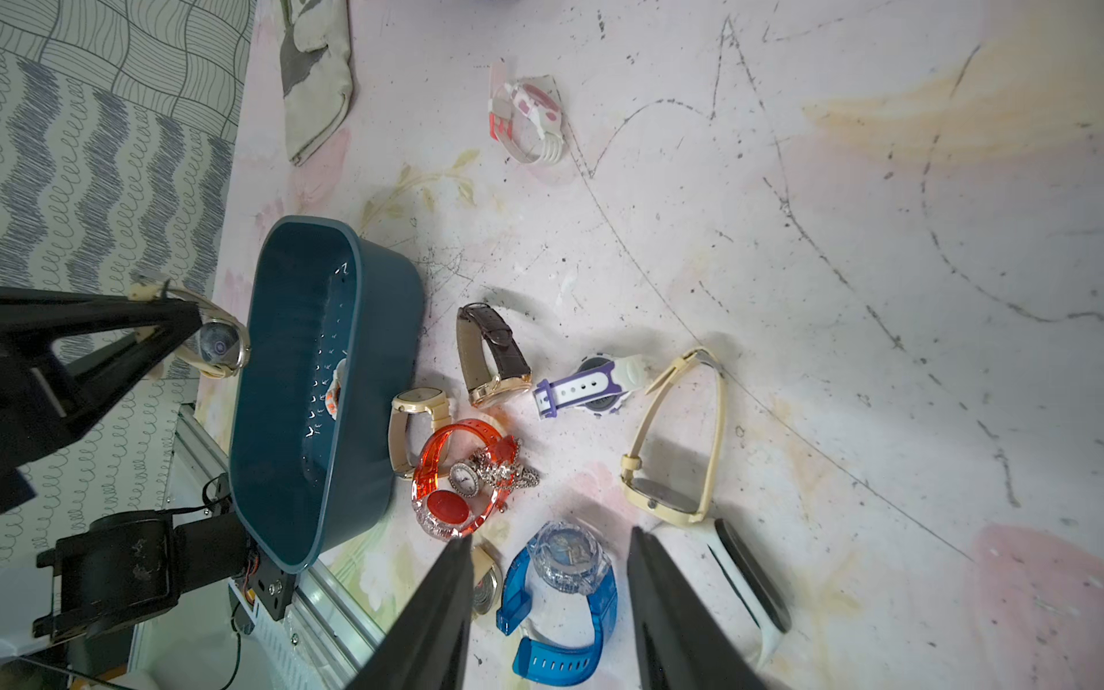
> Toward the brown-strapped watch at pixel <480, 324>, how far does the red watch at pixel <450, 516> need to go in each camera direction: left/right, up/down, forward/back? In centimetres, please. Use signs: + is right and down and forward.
[2.2, -11.6, -1.0]
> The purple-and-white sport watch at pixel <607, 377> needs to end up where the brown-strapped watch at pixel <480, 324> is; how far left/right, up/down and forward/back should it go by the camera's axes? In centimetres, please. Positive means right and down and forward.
[-7.1, -2.6, 5.0]
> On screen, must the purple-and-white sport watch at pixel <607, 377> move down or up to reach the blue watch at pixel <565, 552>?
down
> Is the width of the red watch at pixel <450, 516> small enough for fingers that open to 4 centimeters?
no
